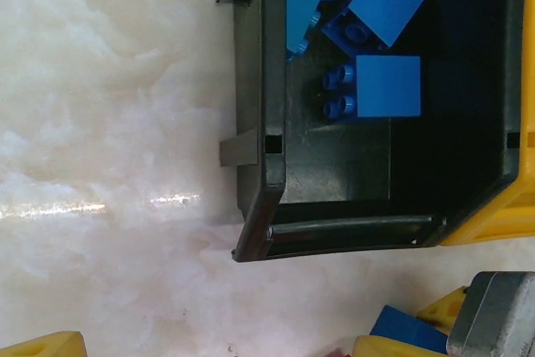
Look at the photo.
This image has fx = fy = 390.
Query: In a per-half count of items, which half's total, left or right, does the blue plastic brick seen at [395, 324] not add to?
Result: left
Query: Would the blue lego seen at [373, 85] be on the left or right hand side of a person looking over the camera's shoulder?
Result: right
